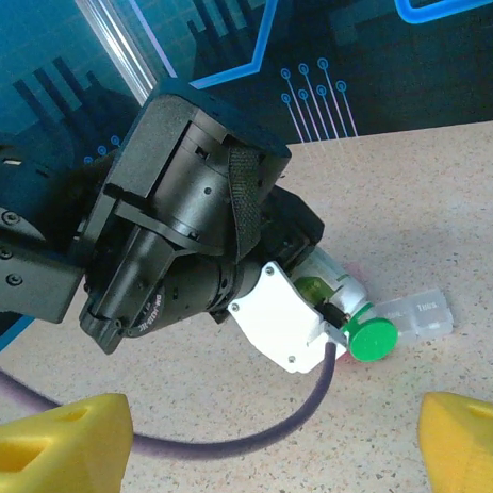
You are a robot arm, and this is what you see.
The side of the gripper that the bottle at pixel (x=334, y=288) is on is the right.
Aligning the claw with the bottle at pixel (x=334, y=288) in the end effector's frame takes 4.7 centimeters right and 8.3 centimeters down.
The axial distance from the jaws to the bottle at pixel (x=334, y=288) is 19.9 centimeters.
